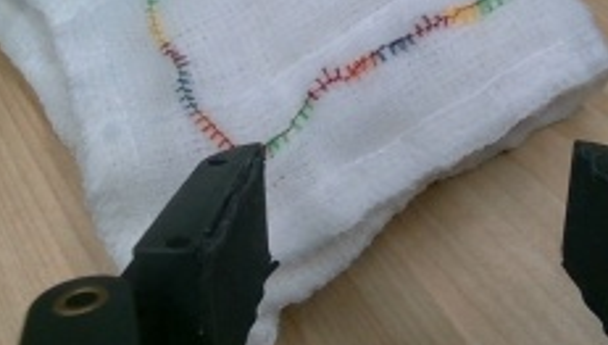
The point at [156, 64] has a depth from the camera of 14.7 centimeters.
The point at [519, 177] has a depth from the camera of 14.9 centimeters.
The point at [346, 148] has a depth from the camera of 13.0 centimeters.
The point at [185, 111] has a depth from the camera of 14.0 centimeters.
